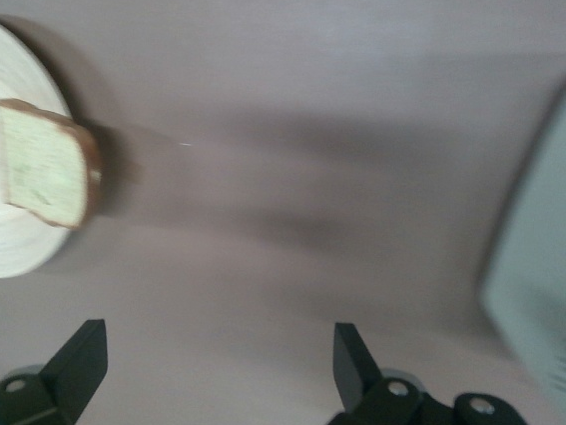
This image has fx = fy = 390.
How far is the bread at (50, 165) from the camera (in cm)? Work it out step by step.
Physical size ~ 11.1 cm
Endpoints: (46, 111), (55, 225)
Size in pixels = sqrt((55 - 46)**2 + (225 - 111)**2) = 114 px
Depth = focal length * physical size / size in pixels = 390 * 11.1 / 114 = 38.0 cm
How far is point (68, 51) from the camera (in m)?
0.394
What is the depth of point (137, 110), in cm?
39.5
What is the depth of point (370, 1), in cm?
32.1
